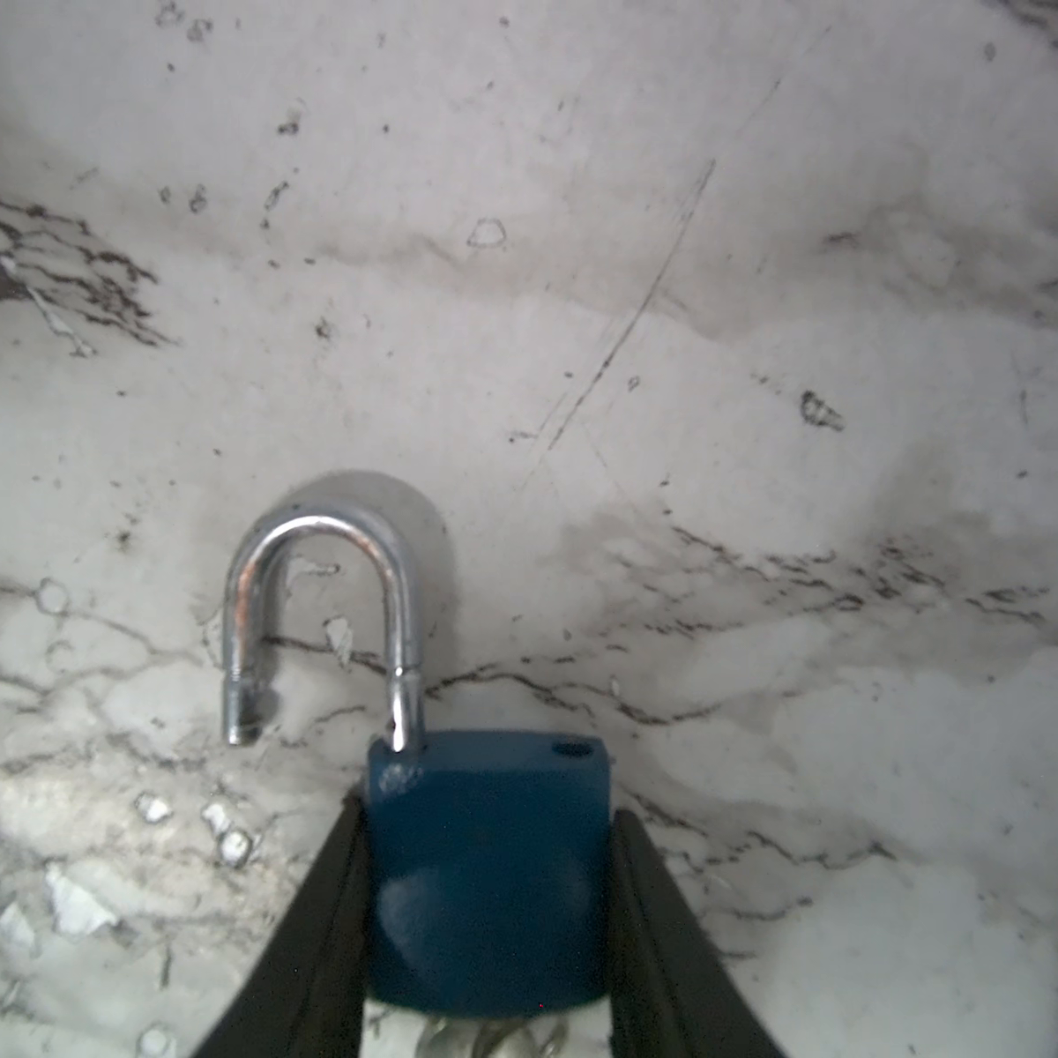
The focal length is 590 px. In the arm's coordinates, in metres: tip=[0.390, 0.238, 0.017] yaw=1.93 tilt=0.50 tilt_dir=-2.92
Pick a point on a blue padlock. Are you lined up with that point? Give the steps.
Blue padlock: at (490, 879)
Going straight down, the gripper lands at: (492, 845)
Gap right in the picture ≈ -0.001 m
Gap up in the picture ≈ 0.000 m
Picture right, in the arm's axes = (cos(yaw), sin(yaw)) = (cos(1.93), sin(1.93)) = (-0.352, 0.936)
Picture up, in the arm's axes = (-sin(yaw), cos(yaw)) = (-0.936, -0.352)
Move = gap right × picture right + gap up × picture up = -0.001 × (-0.352, 0.936) + 0.000 × (-0.936, -0.352) = (0.000, -0.001) m
Target = tip + move = (0.390, 0.238) + (0.000, -0.001) = (0.390, 0.237) m
Length of the move = √(0.000² + (-0.001)²) = 0.001 m
Lined up (within 0.02 m)? 0.001 < 0.02, so yes
